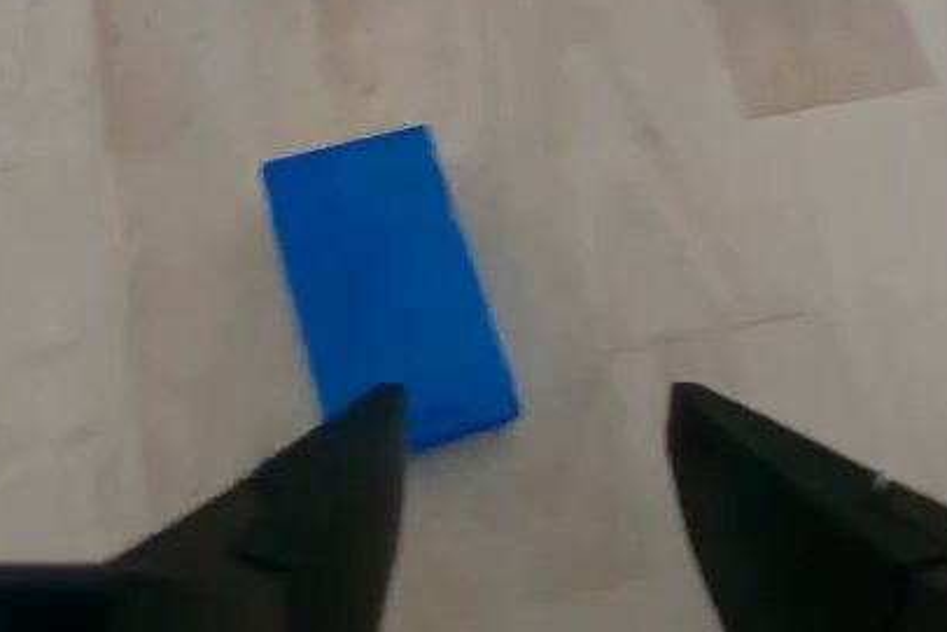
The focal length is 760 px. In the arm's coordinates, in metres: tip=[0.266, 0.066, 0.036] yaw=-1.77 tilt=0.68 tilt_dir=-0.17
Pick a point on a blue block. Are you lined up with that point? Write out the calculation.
Blue block: pixel (390, 299)
Going straight down, the gripper lands at: (523, 444)
Error right in the image ≈ -0.025 m
Error up in the image ≈ 0.023 m
Image right, in the arm's axes = (cos(yaw), sin(yaw)) = (cos(-1.77), sin(-1.77)) = (-0.198, -0.980)
Image up, in the arm's axes = (-sin(yaw), cos(yaw)) = (0.980, -0.198)
Move = error right * image right + error up * image up = -0.025 * (-0.198, -0.980) + 0.023 * (0.980, -0.198) = (0.027, 0.020) m
Goal = tip + move = (0.266, 0.066) + (0.027, 0.020) = (0.293, 0.086) m
Length of the move = sqrt(0.027^2 + 0.020^2) = 0.034 m
Lined up (within 0.02 m)? 0.034 >= 0.02, so no
